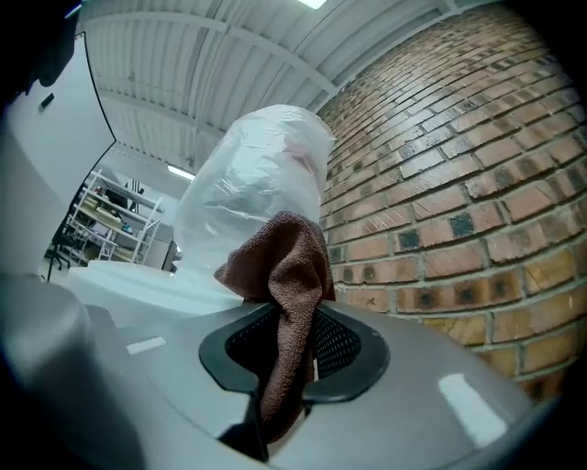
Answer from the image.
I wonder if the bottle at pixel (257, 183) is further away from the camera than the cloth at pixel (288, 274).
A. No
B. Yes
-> B
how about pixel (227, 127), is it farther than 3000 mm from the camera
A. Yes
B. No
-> B
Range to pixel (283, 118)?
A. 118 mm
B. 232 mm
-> B
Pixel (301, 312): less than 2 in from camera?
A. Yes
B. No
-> B
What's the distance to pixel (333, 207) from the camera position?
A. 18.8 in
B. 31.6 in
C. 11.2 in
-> A
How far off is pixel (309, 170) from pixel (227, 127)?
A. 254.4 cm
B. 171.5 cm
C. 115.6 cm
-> A
